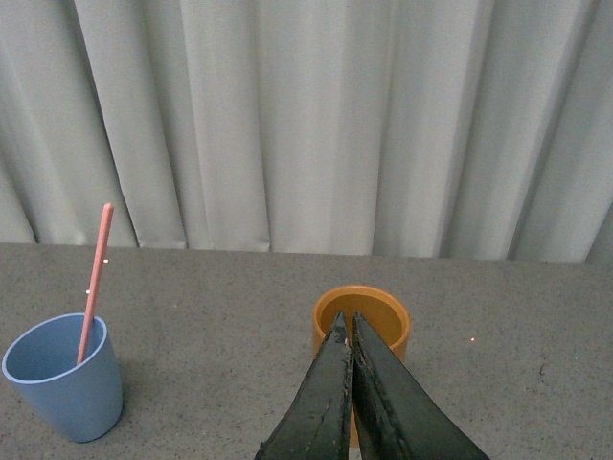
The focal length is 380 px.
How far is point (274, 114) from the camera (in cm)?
54.4
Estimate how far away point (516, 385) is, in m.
0.41
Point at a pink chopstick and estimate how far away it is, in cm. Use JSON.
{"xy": [107, 213], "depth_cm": 25.2}
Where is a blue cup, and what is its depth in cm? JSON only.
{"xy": [75, 398], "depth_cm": 31.5}
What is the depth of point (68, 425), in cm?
33.2
